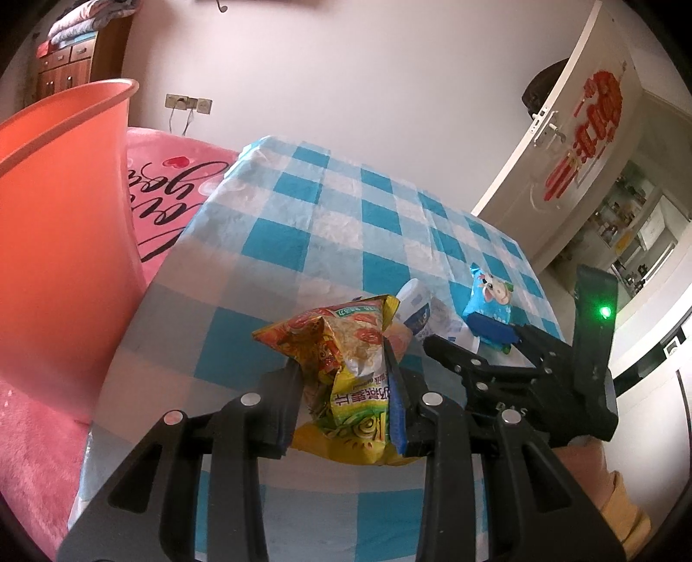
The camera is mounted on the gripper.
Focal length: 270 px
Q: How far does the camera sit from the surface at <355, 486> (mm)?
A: Roughly 130 millimeters
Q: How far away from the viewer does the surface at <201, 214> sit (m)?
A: Roughly 0.225 meters
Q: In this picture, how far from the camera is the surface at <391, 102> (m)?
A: Roughly 1.125 meters
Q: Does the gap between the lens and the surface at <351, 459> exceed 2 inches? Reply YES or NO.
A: YES
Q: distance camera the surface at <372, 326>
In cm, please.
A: Roughly 11.3 centimeters
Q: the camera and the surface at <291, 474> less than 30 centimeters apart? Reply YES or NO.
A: YES
